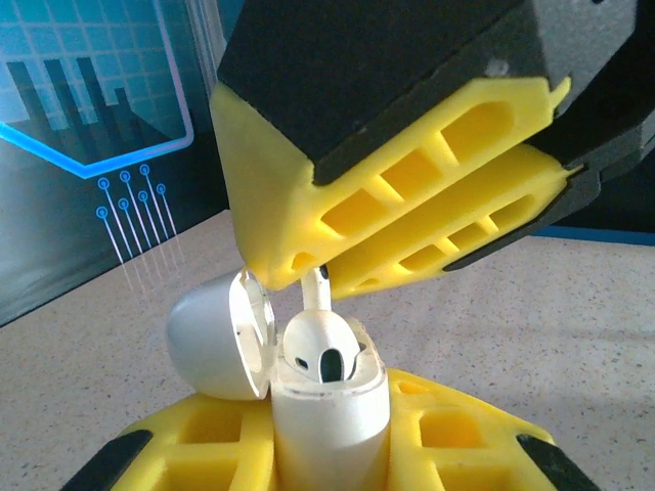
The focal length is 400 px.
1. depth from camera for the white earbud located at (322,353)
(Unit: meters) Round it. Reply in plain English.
That's 0.06 m.
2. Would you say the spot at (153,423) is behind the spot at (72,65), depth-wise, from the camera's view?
no
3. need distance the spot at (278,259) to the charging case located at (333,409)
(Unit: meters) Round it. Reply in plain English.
Roughly 0.03 m in a straight line.
